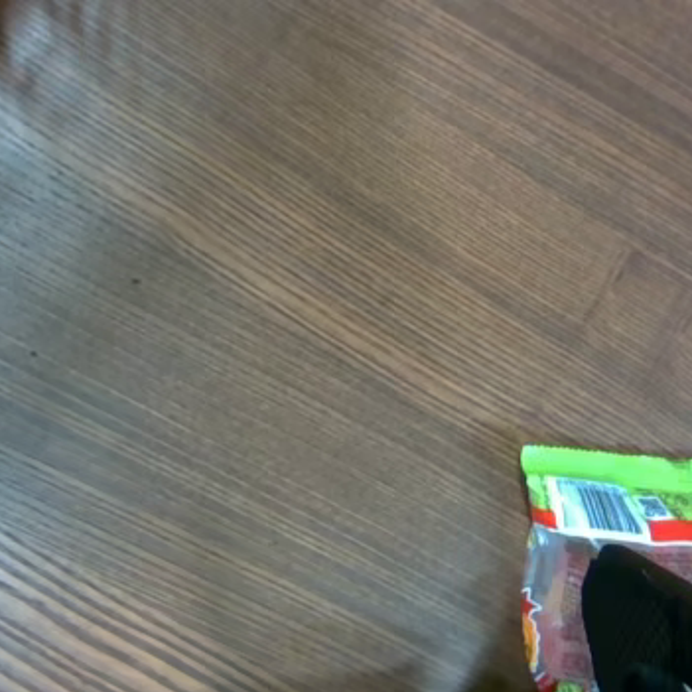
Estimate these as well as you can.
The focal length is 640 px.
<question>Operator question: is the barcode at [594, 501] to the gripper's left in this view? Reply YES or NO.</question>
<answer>NO</answer>
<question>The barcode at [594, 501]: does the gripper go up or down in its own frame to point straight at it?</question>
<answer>down</answer>
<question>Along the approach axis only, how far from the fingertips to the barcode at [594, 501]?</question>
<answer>around 132 mm</answer>
